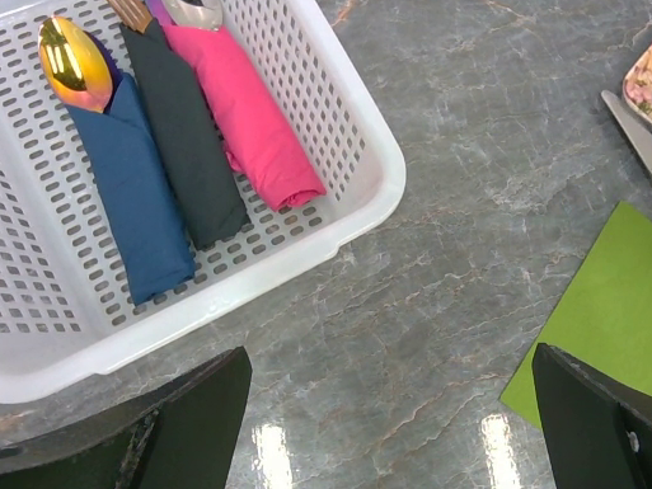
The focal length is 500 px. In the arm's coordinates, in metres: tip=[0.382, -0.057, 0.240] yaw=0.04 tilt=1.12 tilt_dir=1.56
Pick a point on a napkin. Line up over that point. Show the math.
Napkin: pixel (144, 219)
Where the gripper would land: (363, 394)
Gap right in the image ≈ -0.155 m
Gap up in the image ≈ 0.118 m
Image right, in the arm's axes = (cos(yaw), sin(yaw)) = (cos(0.04), sin(0.04)) = (0.999, 0.040)
Image up, in the arm's axes = (-sin(yaw), cos(yaw)) = (-0.040, 0.999)
Move = gap right × image right + gap up × image up = -0.155 × (0.999, 0.040) + 0.118 × (-0.040, 0.999) = (-0.160, 0.112) m
Target = tip + move = (0.382, -0.057) + (-0.160, 0.112) = (0.222, 0.055) m
Distance to move = √((-0.160)² + 0.112²) = 0.195 m
Lined up already (within 0.02 m)? 0.195 ≥ 0.02, so no
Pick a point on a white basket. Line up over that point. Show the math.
White basket: pixel (62, 321)
Where the gripper would land: (363, 394)
Gap right in the image ≈ -0.201 m
Gap up in the image ≈ 0.045 m
Image right, in the arm's axes = (cos(yaw), sin(yaw)) = (cos(0.04), sin(0.04)) = (0.999, 0.040)
Image up, in the arm's axes = (-sin(yaw), cos(yaw)) = (-0.040, 0.999)
Move = gap right × image right + gap up × image up = -0.201 × (0.999, 0.040) + 0.045 × (-0.040, 0.999) = (-0.203, 0.037) m
Target = tip + move = (0.382, -0.057) + (-0.203, 0.037) = (0.179, -0.020) m
Distance to move = √((-0.203)² + 0.037²) = 0.206 m
Lined up already (within 0.02 m)? 0.206 ≥ 0.02, so no
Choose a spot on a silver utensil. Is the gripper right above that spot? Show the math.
Silver utensil: pixel (650, 153)
Where the gripper would land: (363, 394)
Gap right in the image ≈ 0.244 m
Gap up in the image ≈ 0.202 m
Image right, in the arm's axes = (cos(yaw), sin(yaw)) = (cos(0.04), sin(0.04)) = (0.999, 0.040)
Image up, in the arm's axes = (-sin(yaw), cos(yaw)) = (-0.040, 0.999)
Move = gap right × image right + gap up × image up = 0.244 × (0.999, 0.040) + 0.202 × (-0.040, 0.999) = (0.236, 0.212) m
Target = tip + move = (0.382, -0.057) + (0.236, 0.212) = (0.618, 0.155) m
Distance to move = √(0.236² + 0.212²) = 0.317 m
Lined up (within 0.02 m)? 0.317 ≥ 0.02, so no
